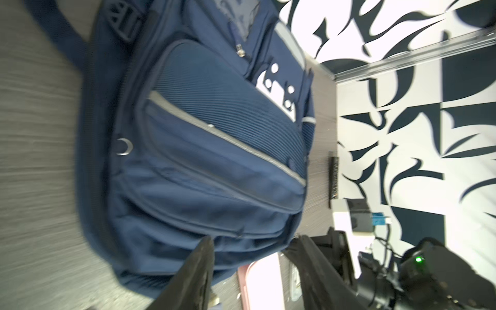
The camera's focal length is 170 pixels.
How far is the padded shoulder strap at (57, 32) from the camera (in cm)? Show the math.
Actual size: about 2.2 cm
Edges: (50, 38), (69, 24)
Apparent size = sqrt((69 - 50)^2 + (38 - 24)^2) = 24 px
Depth = focal length * actual size / apparent size = 170 * 2.2 / 24 = 15.6 cm
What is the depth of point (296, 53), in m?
0.333
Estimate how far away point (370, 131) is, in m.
0.681
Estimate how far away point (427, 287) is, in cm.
19.9
